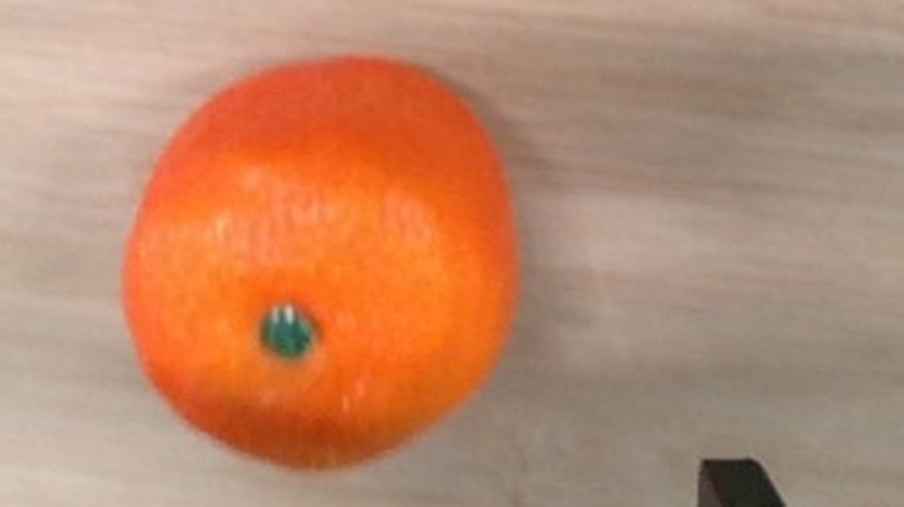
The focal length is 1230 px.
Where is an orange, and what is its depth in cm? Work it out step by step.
Location: (325, 299)
Opposite edges: (320, 61), (320, 467)
Size in pixels = 467 − 61 = 406 px
Physical size ≈ 7.0 cm
Depth = focal length × physical size / size in pixels = 1230 × 7.0 / 406 = 21.2 cm
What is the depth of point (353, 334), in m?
0.194
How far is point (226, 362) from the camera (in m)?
0.197
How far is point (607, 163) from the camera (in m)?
0.240
